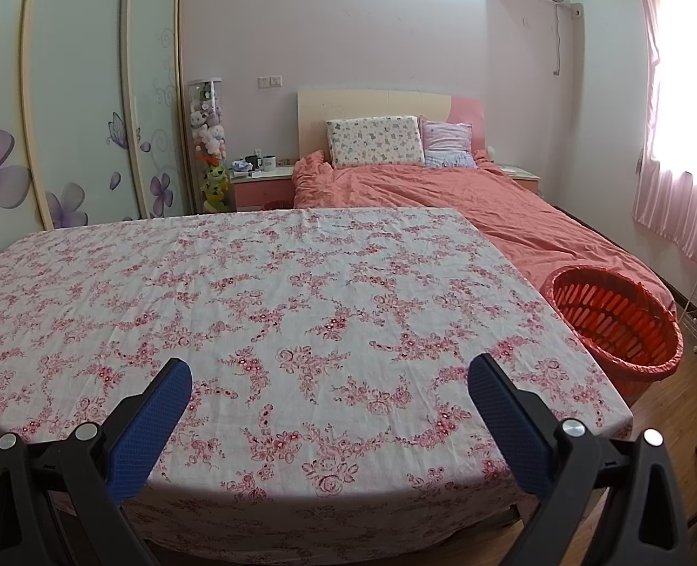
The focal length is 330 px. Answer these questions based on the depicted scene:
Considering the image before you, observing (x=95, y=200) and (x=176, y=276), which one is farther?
(x=95, y=200)

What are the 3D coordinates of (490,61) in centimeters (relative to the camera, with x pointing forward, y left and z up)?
(218.2, -123.7, 184.5)

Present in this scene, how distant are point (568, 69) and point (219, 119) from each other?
3250 mm

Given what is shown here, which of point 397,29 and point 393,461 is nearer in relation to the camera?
point 393,461

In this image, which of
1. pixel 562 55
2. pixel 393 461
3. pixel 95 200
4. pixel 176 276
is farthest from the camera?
pixel 562 55

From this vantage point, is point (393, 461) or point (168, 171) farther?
point (168, 171)

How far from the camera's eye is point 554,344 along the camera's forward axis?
33.4 centimetres

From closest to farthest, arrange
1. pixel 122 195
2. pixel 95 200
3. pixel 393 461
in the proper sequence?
pixel 393 461 → pixel 95 200 → pixel 122 195

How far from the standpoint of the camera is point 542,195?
289.1cm

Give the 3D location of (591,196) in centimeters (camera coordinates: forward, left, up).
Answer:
(245.9, -231.9, 77.1)

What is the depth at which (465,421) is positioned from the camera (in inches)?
10.13

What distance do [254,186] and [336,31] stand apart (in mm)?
1336

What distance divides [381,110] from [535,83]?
1.59m

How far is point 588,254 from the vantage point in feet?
3.67

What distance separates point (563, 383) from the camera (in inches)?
11.14

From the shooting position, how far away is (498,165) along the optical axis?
2.65 m

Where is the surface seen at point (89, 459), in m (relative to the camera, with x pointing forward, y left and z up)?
(0.051, 0.059, -0.042)

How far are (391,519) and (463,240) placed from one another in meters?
0.48

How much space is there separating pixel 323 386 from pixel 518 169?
2.96m

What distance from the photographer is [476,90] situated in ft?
7.57

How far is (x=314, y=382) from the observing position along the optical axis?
29.7 cm

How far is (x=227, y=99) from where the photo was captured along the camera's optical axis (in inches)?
82.52

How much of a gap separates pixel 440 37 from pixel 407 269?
2.56 metres
